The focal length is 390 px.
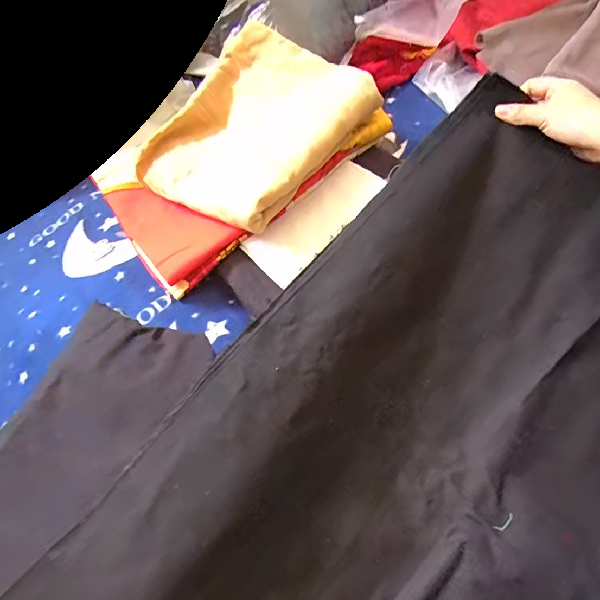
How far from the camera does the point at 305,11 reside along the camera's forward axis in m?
0.617

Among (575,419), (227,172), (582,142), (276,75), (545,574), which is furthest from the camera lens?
(276,75)

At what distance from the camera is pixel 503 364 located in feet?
1.218

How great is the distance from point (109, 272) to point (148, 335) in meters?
0.201

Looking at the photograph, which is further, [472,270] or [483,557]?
[472,270]

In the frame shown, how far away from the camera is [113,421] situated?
33.2 centimetres

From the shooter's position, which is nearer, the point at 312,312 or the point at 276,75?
the point at 312,312

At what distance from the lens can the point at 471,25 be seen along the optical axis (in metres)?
0.654

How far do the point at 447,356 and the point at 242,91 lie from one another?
45.6 cm

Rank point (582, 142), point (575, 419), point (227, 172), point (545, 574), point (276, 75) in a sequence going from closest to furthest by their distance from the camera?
1. point (545, 574)
2. point (575, 419)
3. point (582, 142)
4. point (227, 172)
5. point (276, 75)

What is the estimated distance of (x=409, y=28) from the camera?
0.634m

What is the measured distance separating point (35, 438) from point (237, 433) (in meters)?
0.187

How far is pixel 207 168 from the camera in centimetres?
50.8

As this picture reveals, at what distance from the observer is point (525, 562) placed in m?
0.295

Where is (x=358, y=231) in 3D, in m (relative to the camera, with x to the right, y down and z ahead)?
(0.058, -0.067, 0.389)

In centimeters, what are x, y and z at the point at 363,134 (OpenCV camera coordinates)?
(8.4, -21.9, 52.0)

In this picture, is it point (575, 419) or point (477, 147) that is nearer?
point (575, 419)

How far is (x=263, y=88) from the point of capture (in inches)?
21.96

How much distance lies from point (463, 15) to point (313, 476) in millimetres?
736

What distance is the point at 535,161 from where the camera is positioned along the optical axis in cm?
41.3

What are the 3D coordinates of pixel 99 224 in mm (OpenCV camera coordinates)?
(-302, -113, 592)

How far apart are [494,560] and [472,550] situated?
1.6 cm

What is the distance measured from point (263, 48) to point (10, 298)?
0.502m
